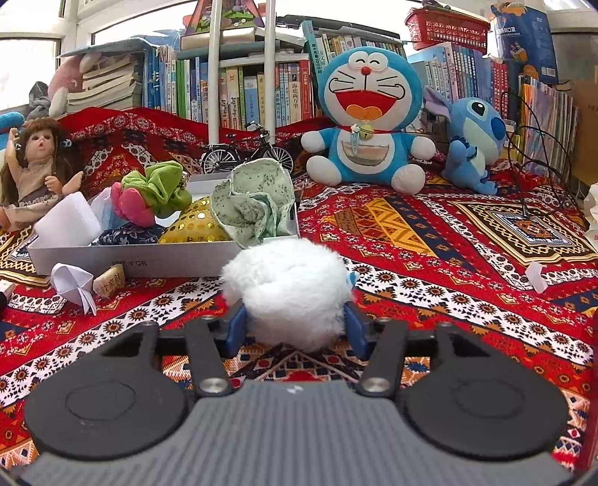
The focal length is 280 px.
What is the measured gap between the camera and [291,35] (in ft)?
1.478

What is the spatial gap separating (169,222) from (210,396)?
0.304 m

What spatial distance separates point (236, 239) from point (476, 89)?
650 mm

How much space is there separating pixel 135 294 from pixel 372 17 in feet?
2.630

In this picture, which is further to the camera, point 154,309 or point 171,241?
point 171,241

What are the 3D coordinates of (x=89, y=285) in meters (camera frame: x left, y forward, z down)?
(0.170, 0.182, 0.039)

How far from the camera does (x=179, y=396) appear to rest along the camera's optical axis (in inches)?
1.93

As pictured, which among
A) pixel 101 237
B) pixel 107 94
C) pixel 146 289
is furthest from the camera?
pixel 107 94

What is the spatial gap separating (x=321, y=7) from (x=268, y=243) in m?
0.716

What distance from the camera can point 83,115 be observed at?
40.9cm

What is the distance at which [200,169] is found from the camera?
53.8 centimetres

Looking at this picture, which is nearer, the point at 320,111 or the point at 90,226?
the point at 90,226

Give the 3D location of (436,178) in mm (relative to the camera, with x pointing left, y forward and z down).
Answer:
(-266, 474, -114)

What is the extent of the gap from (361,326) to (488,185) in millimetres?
480

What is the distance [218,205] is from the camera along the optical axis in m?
0.222

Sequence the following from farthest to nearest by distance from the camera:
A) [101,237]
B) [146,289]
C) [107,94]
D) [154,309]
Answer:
[107,94]
[101,237]
[146,289]
[154,309]

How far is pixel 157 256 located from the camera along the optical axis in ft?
0.672

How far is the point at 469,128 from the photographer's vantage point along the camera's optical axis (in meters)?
0.398

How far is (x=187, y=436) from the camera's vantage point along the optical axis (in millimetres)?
39

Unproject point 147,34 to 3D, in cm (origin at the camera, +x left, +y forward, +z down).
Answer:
(41.5, 53.5, -56.6)

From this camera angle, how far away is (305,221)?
0.316 meters

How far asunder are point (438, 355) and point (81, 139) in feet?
2.149

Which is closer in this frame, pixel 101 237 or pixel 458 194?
pixel 101 237
